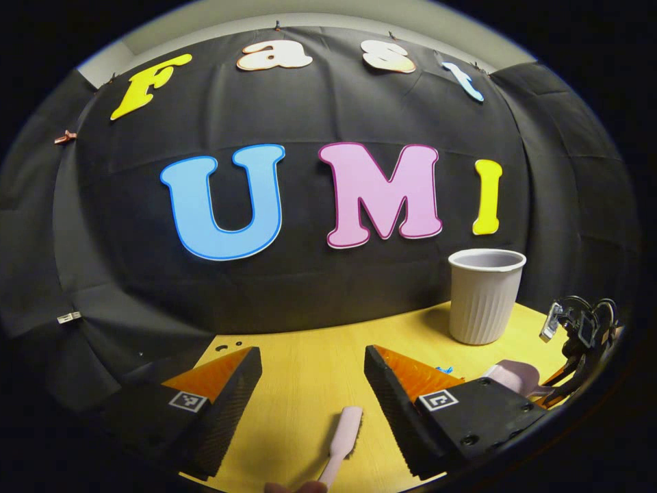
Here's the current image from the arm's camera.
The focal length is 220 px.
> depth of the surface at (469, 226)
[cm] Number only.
61.3
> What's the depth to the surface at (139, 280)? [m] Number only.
0.474
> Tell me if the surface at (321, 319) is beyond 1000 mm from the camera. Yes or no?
No
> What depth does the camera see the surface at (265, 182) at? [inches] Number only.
18.5
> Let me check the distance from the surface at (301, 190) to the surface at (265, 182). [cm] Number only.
8.8
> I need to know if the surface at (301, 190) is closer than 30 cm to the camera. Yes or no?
No
